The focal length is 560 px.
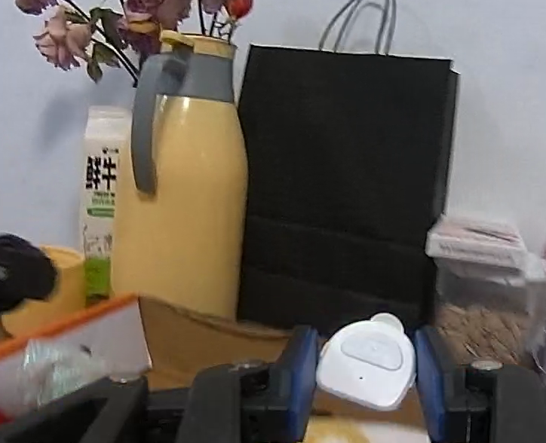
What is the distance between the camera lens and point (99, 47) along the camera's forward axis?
2.168 feet

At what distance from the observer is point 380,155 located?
0.584m

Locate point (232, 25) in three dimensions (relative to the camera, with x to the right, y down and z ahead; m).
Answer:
(-0.044, -0.190, 0.528)

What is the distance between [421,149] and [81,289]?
0.379 metres

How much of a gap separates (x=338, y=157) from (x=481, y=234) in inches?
6.93

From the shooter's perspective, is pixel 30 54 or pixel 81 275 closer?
pixel 81 275

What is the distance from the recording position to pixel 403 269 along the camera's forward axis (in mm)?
576

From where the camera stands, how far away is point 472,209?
65.6cm

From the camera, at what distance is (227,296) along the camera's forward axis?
0.578m

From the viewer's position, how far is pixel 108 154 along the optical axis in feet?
2.160

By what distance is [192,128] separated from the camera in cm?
52.8

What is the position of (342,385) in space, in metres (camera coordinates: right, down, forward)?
(0.015, 0.037, 0.121)

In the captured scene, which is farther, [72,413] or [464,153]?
[464,153]

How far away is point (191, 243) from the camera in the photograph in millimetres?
536

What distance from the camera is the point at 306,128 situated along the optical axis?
2.049ft

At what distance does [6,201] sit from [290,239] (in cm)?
64.1

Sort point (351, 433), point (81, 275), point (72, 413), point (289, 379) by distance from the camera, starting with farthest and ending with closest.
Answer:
point (81, 275), point (351, 433), point (289, 379), point (72, 413)

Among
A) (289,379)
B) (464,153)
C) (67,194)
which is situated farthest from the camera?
(67,194)

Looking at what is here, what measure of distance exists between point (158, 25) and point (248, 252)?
0.280 meters

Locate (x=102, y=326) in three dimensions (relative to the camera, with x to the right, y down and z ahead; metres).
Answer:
(-0.141, 0.085, 0.437)

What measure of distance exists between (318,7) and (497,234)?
381 mm

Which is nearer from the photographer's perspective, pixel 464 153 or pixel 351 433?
pixel 351 433

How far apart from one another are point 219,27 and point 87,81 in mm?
424
